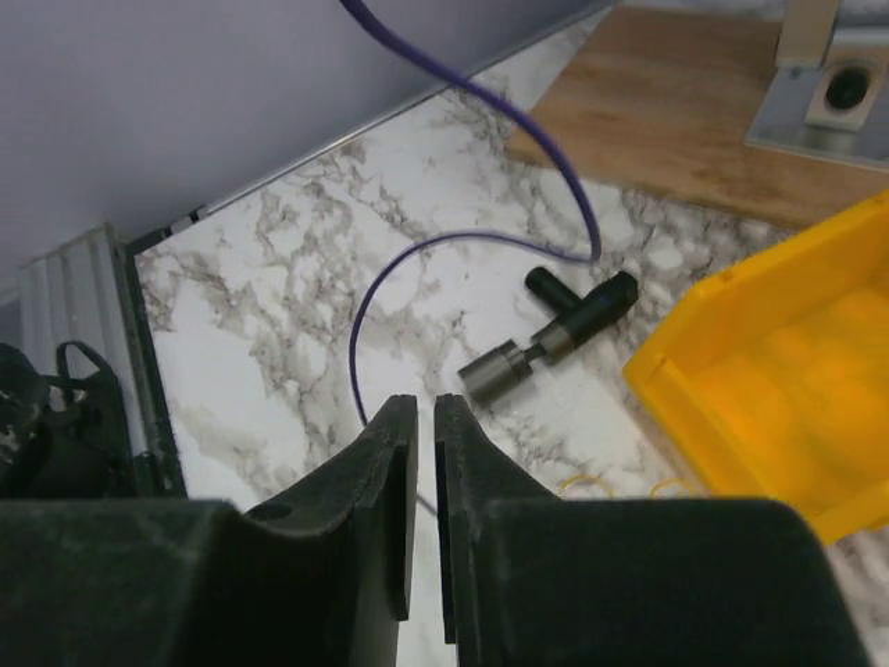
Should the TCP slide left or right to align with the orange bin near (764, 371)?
right
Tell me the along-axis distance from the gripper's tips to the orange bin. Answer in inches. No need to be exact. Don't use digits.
four inches
